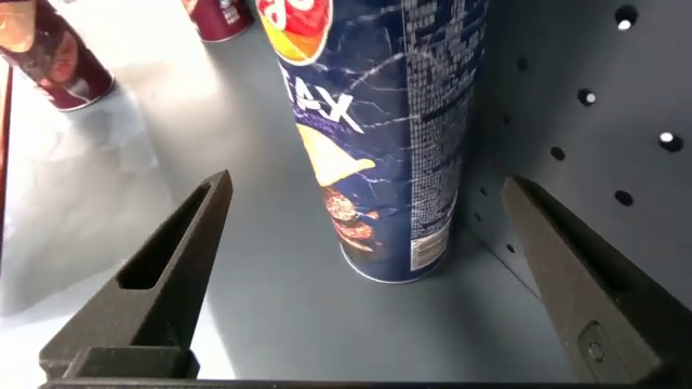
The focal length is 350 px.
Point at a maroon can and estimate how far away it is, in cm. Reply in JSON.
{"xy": [44, 49], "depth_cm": 32.6}
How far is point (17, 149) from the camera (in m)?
0.35
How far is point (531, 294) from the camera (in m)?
0.19
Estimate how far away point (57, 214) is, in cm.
28.5
